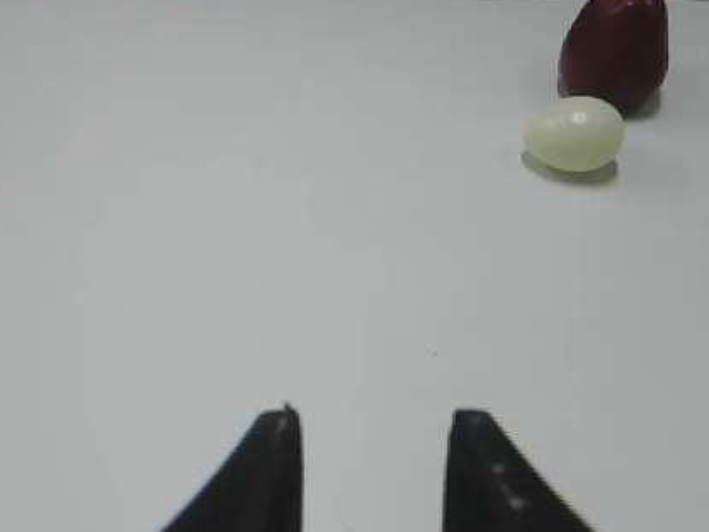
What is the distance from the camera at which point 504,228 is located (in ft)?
1.503

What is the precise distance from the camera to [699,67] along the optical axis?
58.0 cm

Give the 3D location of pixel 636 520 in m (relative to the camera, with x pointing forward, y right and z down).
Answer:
(0.345, 0.115, 0.104)

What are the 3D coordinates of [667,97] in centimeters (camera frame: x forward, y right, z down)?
(55.2, 20.6, -11.1)

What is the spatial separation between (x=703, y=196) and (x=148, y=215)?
31.5 cm

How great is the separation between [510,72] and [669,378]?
0.256m

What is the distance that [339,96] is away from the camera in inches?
21.16

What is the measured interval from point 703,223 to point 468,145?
140 mm

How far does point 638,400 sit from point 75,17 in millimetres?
452

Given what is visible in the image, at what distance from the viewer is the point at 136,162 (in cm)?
48.5

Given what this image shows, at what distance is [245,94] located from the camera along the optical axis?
0.534 m

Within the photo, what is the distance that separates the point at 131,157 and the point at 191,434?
7.58 inches

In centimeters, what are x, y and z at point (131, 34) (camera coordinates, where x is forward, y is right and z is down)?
(57.9, -15.4, -16.0)

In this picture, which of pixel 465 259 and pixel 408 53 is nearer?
pixel 465 259

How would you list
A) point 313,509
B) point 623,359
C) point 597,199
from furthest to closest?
point 597,199, point 623,359, point 313,509

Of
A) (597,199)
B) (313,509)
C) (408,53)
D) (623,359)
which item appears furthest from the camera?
(408,53)

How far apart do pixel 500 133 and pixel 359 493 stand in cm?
26.0

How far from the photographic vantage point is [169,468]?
35.5 cm

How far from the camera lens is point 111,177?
18.73 inches

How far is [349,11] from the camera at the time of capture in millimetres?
613

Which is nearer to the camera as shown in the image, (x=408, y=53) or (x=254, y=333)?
(x=254, y=333)

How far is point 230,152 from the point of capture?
49.4 cm
